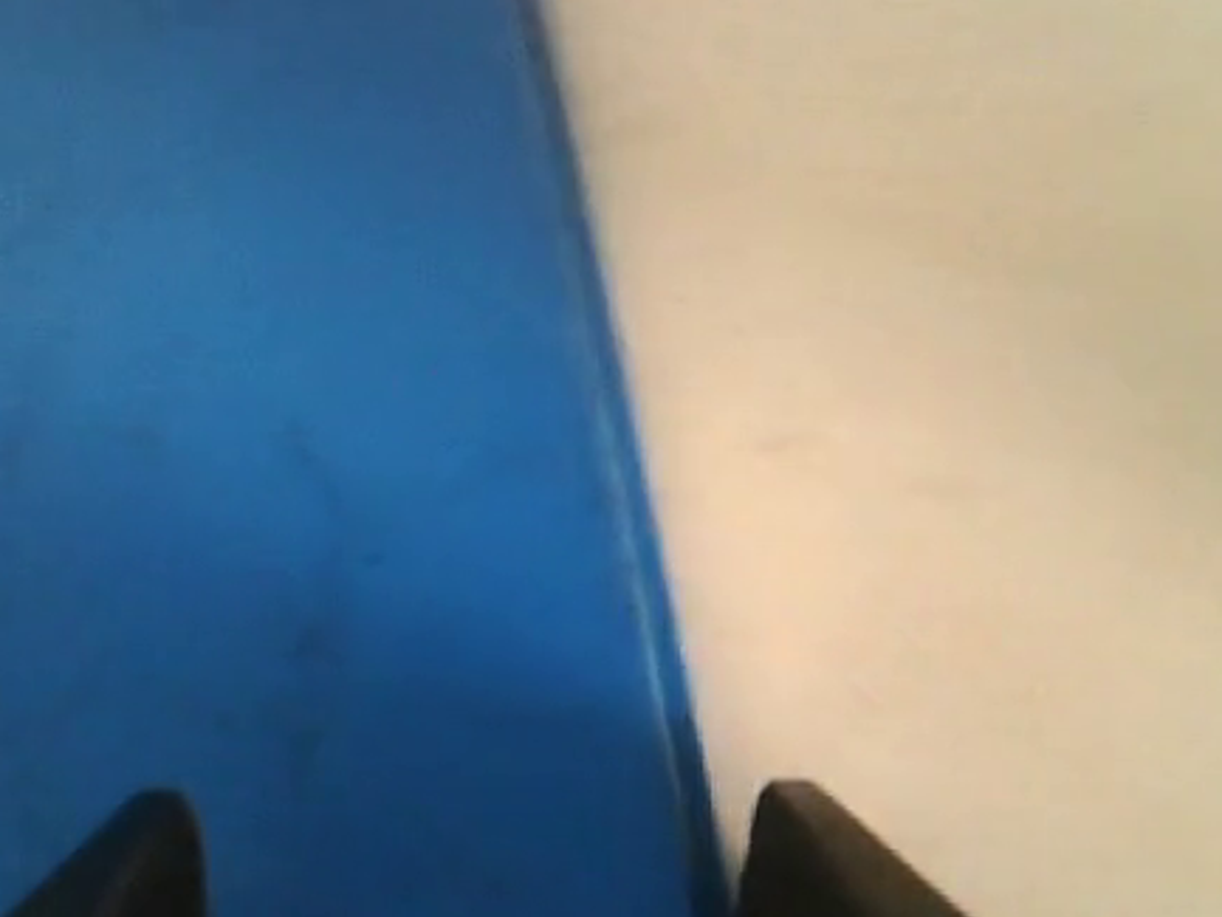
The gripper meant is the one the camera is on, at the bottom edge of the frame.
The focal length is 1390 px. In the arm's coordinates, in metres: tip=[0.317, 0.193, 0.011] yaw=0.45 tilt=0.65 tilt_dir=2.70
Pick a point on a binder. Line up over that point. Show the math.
Binder: at (86, 410)
Where the gripper would land: (508, 881)
Offset right in the image ≈ -0.052 m
Offset up in the image ≈ 0.047 m
Image right, in the arm's axes = (cos(yaw), sin(yaw)) = (cos(0.45), sin(0.45)) = (0.900, 0.435)
Image up, in the arm's axes = (-sin(yaw), cos(yaw)) = (-0.435, 0.900)
Move = offset right × image right + offset up × image up = -0.052 × (0.900, 0.435) + 0.047 × (-0.435, 0.900) = (-0.067, 0.020) m
Goal = tip + move = (0.317, 0.193) + (-0.067, 0.020) = (0.250, 0.213) m
Length of the move = √((-0.067)² + 0.020²) = 0.070 m
Already lined up (within 0.02 m)? 0.070 ≥ 0.02, so no
